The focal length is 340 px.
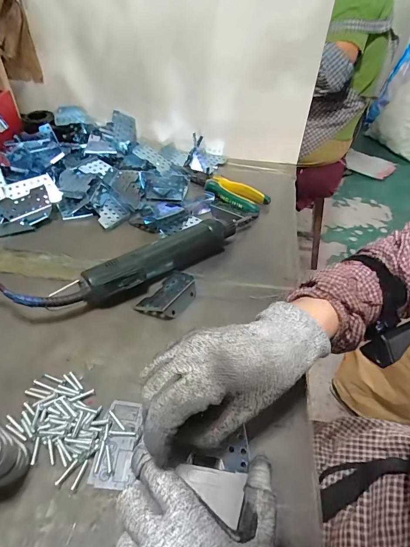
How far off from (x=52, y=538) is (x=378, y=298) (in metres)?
0.33

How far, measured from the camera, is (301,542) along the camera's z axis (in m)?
0.24

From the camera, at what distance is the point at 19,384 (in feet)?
1.05

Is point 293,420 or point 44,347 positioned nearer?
point 293,420

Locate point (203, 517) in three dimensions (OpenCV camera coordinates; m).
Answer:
(-0.001, 0.147, 0.204)

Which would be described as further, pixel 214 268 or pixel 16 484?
pixel 214 268

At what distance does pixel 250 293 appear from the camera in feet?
1.34

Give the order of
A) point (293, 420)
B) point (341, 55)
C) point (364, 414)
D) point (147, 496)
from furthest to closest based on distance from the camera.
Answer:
1. point (364, 414)
2. point (341, 55)
3. point (293, 420)
4. point (147, 496)

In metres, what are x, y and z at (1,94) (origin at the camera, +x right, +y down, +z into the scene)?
(-0.351, -0.308, 0.584)

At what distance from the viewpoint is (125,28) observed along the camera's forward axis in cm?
57.6

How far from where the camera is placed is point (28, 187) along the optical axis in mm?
498

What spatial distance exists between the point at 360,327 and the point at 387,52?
111.0cm

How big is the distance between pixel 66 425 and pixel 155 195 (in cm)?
37.5

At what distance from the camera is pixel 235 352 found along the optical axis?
231 mm

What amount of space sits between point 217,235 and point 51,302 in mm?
217

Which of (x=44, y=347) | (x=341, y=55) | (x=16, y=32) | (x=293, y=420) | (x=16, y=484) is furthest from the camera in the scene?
(x=341, y=55)

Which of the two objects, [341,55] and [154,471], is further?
[341,55]

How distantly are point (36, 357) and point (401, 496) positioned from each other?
0.41 meters

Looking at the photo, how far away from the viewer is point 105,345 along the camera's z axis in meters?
0.35

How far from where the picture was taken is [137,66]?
583 millimetres

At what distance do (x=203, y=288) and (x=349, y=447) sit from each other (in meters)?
0.29

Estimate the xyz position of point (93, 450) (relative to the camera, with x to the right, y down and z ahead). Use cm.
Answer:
(-9.1, 14.3, 27.6)

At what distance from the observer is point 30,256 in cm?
44.4
